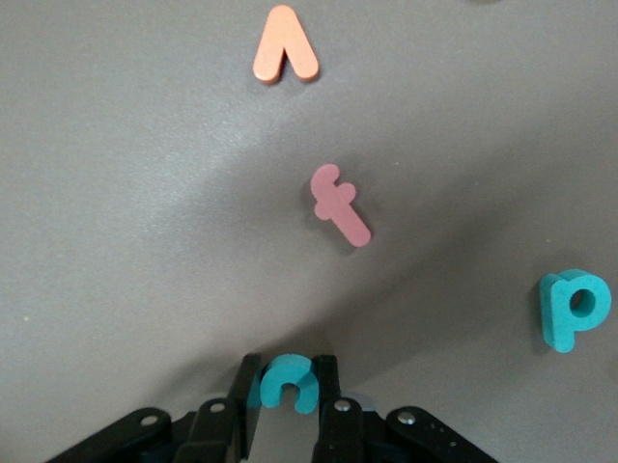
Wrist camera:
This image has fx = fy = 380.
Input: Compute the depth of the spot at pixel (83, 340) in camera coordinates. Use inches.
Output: Approx. 6.0 in.
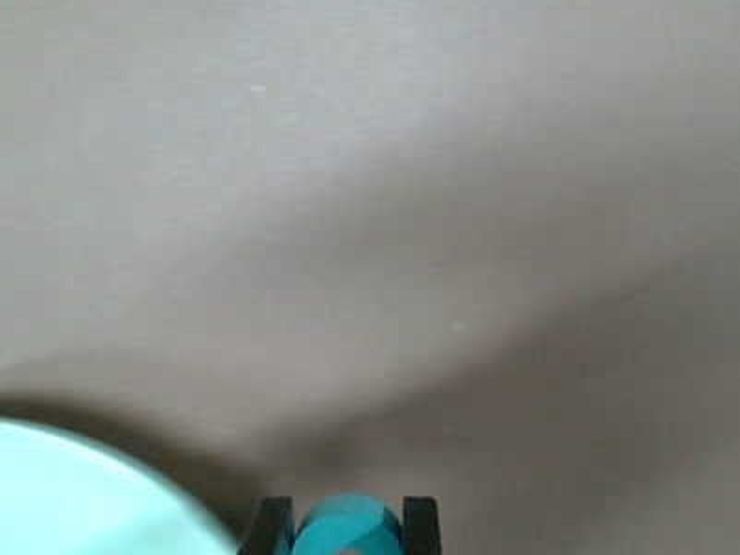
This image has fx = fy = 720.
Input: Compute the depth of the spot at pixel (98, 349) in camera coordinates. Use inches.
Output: Approx. 8.9 in.
